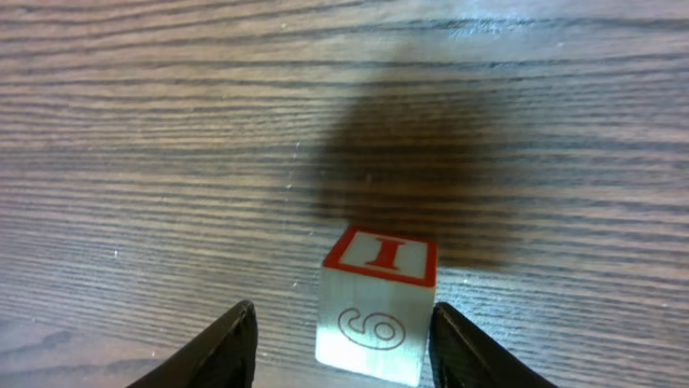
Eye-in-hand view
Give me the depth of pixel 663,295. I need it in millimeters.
99 millimeters
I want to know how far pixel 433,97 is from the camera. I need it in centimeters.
10.1 centimeters
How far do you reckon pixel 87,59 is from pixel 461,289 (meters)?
0.157 meters
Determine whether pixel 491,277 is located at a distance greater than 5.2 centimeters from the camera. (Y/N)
Y
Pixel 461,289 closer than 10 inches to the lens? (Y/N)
Y
